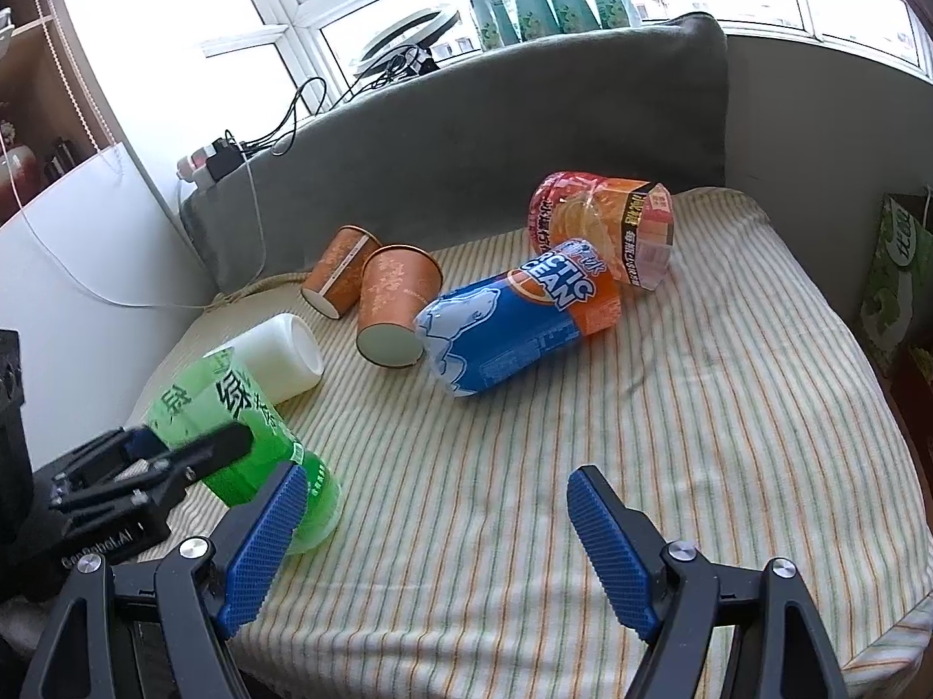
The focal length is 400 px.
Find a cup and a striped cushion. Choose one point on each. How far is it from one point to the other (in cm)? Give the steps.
Cup: pixel (400, 274), depth ≈ 30.9 cm
Striped cushion: pixel (451, 612), depth ≈ 16.4 cm
Offset in the image plane ≈ 19.2 cm
Depth offset = 30.9 - 16.4 = 14.5 cm
Straight-line distance = √(offset in the image plane² + depth offset²) = √(19.2² + 14.5²) = 24.1 cm
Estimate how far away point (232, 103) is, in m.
0.706
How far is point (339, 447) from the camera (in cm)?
27.6
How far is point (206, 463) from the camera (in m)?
0.151
